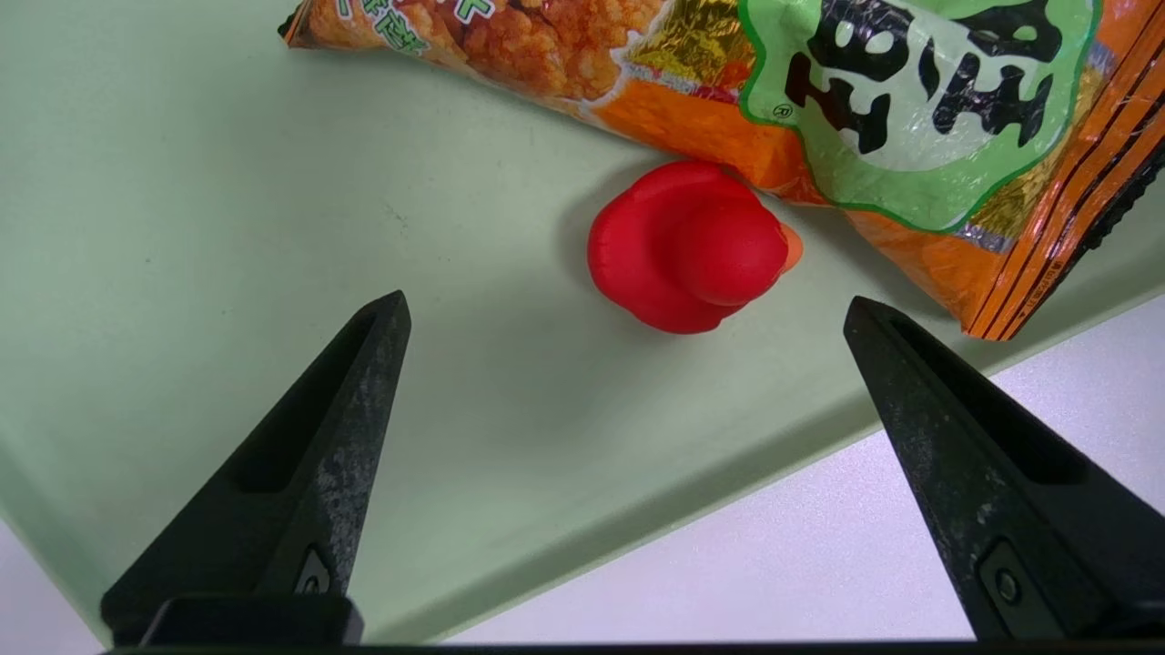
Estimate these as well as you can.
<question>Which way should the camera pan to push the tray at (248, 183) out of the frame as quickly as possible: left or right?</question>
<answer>right</answer>
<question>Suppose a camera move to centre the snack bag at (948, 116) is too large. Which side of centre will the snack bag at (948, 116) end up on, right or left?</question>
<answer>left</answer>
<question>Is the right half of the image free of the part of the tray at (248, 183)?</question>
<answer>yes</answer>
